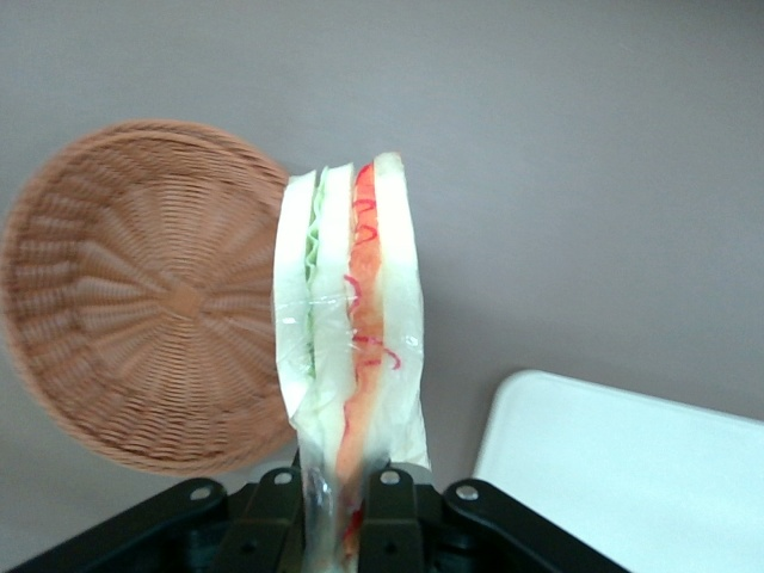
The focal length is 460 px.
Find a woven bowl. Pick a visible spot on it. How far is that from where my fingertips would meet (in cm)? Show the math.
Where the fingertips would meet: pixel (350, 441), depth ≈ 16.3 cm
Woven bowl: pixel (141, 232), depth ≈ 40.7 cm
Forward = object depth - fingertip depth = 40.7 - 16.3 = 24.4 cm
Right of the fingertips ≈ -20.3 cm
Down from the fingertips ≈ -10.6 cm
Distance = √(forward² + right² + down²) = √(24.4² + (-20.3)² + (-10.6)²) = 33.5 cm
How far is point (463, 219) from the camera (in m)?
0.406
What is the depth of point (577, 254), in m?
0.406
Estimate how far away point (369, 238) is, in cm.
15.9
